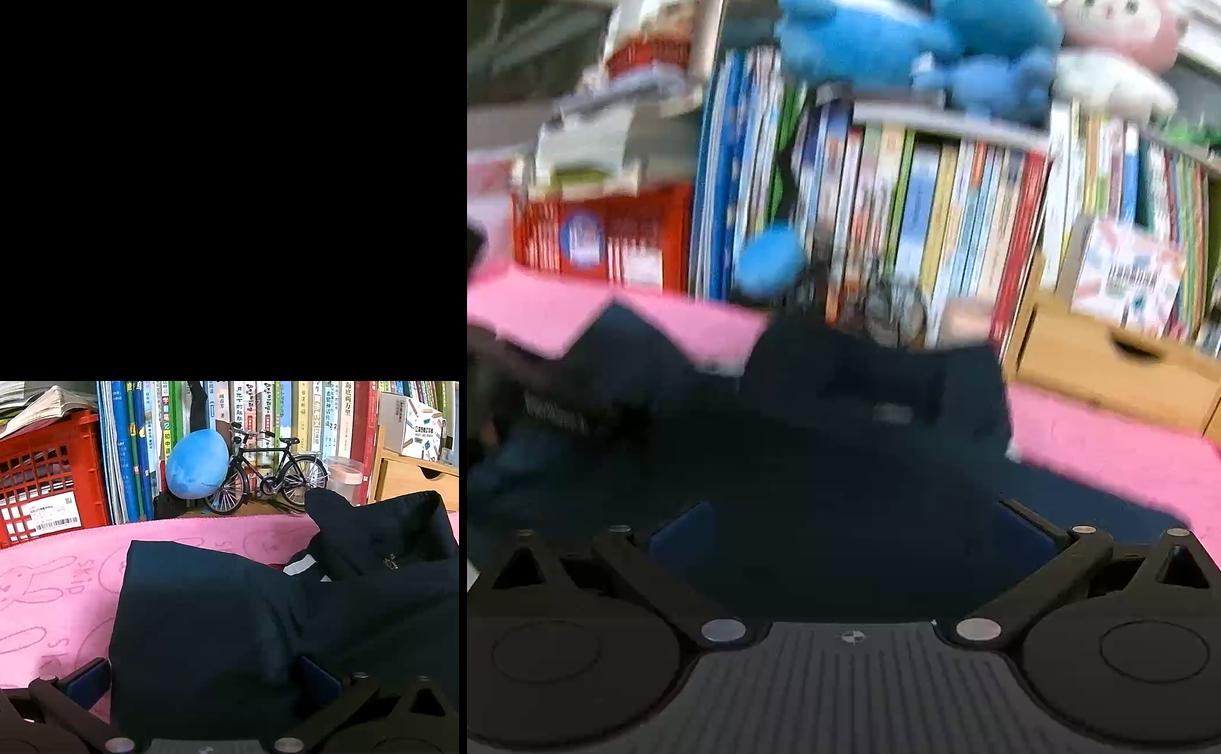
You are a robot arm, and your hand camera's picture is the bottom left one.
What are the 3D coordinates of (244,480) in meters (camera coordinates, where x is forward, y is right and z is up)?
(0.326, 0.018, 0.102)

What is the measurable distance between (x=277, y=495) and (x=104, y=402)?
0.23 metres

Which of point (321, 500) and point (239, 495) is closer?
point (321, 500)

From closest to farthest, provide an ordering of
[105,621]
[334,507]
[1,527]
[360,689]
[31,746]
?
[31,746] < [360,689] < [105,621] < [334,507] < [1,527]

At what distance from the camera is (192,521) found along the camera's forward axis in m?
0.30

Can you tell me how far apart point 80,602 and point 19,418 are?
0.498ft

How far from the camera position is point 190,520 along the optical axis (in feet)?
1.00

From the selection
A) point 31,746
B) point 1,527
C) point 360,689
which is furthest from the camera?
point 1,527

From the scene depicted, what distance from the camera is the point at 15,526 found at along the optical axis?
259 mm

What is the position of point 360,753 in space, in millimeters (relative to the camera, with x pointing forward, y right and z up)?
(49, 30, -40)

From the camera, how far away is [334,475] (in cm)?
35.5

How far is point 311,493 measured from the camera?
221mm

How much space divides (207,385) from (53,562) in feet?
0.81

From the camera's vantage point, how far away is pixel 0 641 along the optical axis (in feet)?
0.49

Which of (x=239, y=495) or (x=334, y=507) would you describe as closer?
(x=334, y=507)

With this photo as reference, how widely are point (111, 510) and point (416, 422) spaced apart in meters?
0.44

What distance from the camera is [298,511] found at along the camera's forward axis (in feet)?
1.15

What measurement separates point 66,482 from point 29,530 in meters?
0.07

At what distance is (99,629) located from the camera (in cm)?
16.8

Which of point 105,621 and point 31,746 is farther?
point 105,621

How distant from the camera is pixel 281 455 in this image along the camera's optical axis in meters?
0.34

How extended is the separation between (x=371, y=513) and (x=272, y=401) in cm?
18.6

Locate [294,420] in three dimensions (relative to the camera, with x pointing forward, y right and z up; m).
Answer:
(0.342, 0.089, 0.197)
